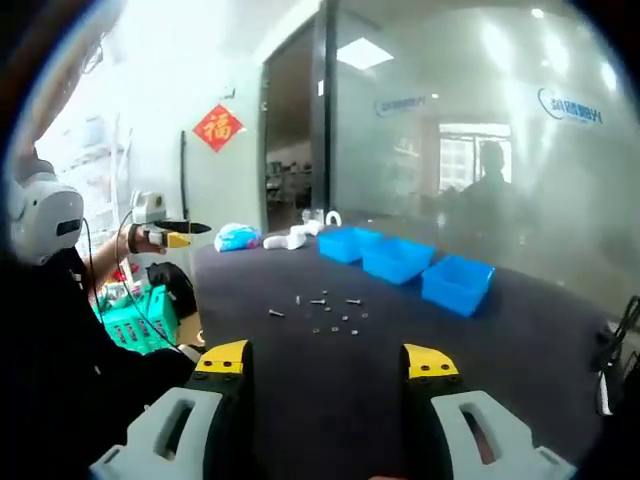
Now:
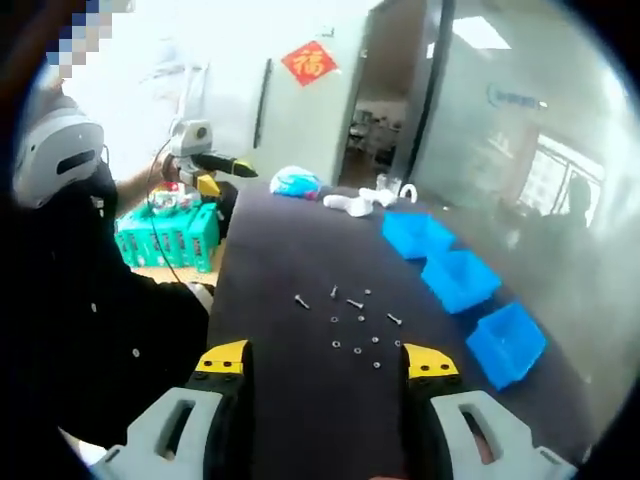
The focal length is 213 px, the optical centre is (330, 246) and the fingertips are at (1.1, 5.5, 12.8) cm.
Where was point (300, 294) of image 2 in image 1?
[272, 308]
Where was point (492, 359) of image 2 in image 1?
[449, 294]
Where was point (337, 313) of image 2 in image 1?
[307, 311]
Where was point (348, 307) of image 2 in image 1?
[314, 305]
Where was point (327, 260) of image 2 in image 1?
[284, 282]
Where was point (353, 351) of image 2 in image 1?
[331, 330]
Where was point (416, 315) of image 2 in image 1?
[371, 295]
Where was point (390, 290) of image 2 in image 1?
[342, 287]
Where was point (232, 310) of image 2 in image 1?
[222, 334]
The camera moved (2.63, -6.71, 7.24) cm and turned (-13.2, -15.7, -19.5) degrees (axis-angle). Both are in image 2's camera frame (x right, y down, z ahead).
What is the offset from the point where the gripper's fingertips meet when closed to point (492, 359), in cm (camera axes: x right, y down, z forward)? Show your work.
In image 1: (449, 294)
Lens distortion: too large to triangulate
Estimated depth ≈ 20.8 cm
Right of the camera ≈ 23.5 cm
Down from the camera ≈ 16.4 cm
From the fingertips = (right, down, depth) − fingertips = (23.5, 16.4, 20.8) − (1.1, 5.5, 12.8) = (22.4, 10.9, 8.0) cm
If I closed now, would that point be between the fingertips? no
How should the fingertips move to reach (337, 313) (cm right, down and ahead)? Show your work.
In image 1: (307, 311)
Lens distortion: small
Corrected for the turn = (307, 311) rotated by (13.2, 15.7, 19.5) degrees = (353, 259)
Parallax in y = 259 − 313 = -54 px
Pixels from centre = 259 − 246 = 13 px
Depth = (focal length × move down − pixels from centre × move ahead) ÷ parallax = (213 × (-6.71) − 13 × 7.24) ÷ (-54) = (-1429.23 − 94.12) ÷ (-54) = -1523.35 ÷ (-54) = 28.2 cm
Right of the camera ≈ 0.9 cm
Down from the camera ≈ 9.2 cm
From the fingertips = (right, down, depth) − fingertips = (0.9, 9.2, 28.2) − (1.1, 5.5, 12.8) = (-0.2, 3.7, 15.4) cm
If I closed now, would that point be between the fingertips? no
